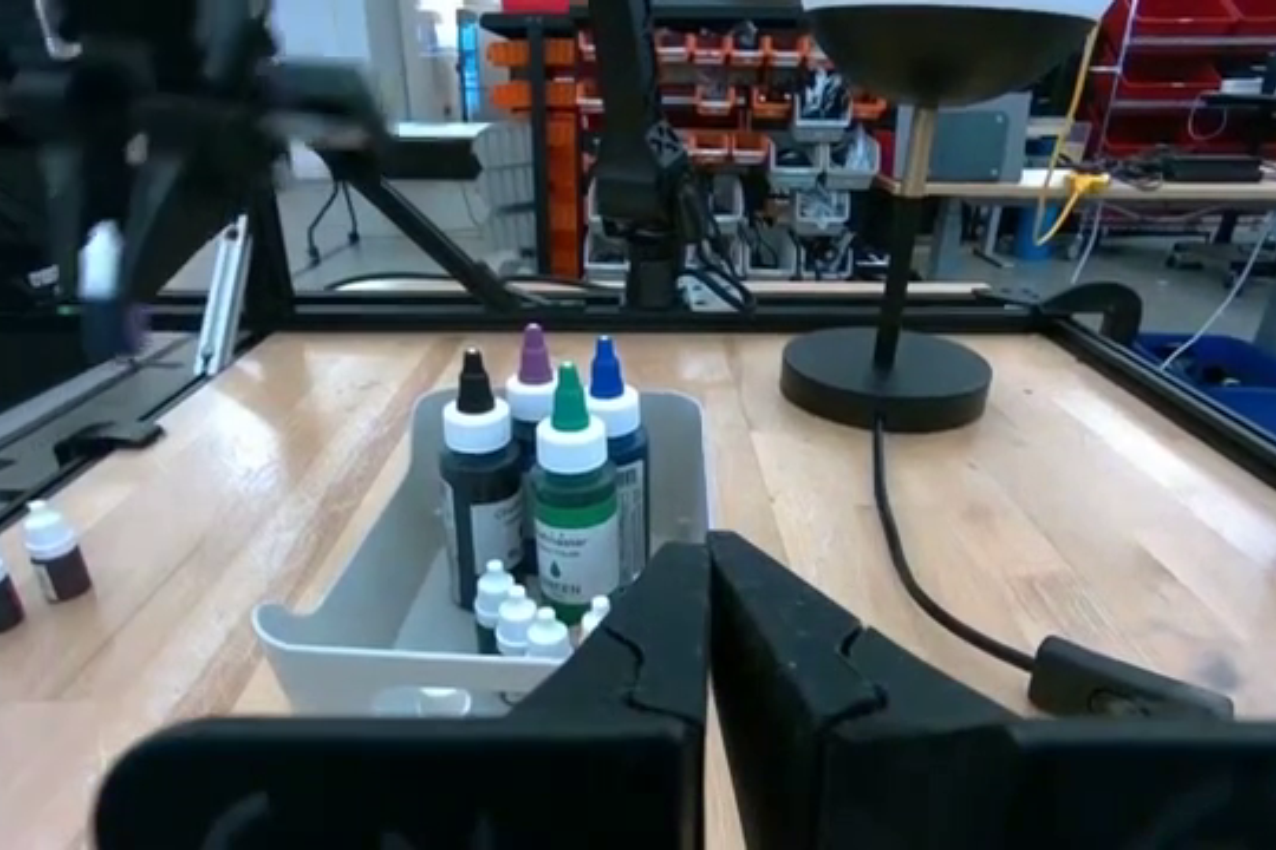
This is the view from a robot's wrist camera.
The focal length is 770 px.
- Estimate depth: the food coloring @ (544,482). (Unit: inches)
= 11.8
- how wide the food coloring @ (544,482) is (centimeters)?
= 3.4
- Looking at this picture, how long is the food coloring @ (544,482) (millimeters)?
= 99
